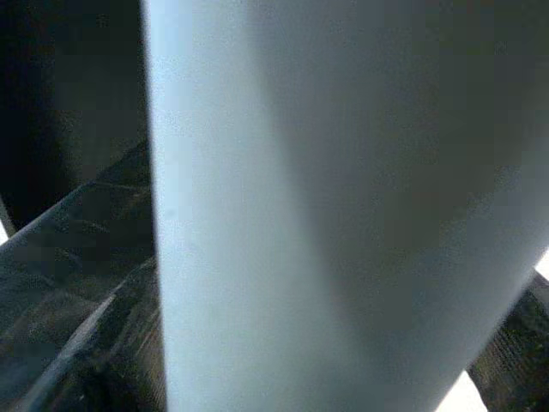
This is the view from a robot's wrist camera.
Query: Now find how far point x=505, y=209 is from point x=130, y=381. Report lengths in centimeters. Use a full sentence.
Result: The 3D distance between point x=130, y=381 and point x=505, y=209 comes to 6.8 cm.
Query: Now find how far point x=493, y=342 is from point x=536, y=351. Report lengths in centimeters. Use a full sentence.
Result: The 3D distance between point x=536, y=351 and point x=493, y=342 comes to 0.8 cm.
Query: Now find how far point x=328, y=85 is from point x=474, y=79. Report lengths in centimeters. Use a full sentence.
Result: The 3D distance between point x=474, y=79 and point x=328, y=85 comes to 2.0 cm.
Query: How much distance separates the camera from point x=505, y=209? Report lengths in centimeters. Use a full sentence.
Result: Seen from the camera, point x=505, y=209 lies at a depth of 5.0 cm.
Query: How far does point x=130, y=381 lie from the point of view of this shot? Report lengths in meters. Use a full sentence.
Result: Point x=130, y=381 lies at roughly 0.062 m from the camera.
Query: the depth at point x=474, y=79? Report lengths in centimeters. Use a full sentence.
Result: From the viewpoint of this photo, point x=474, y=79 is 4.2 cm away.
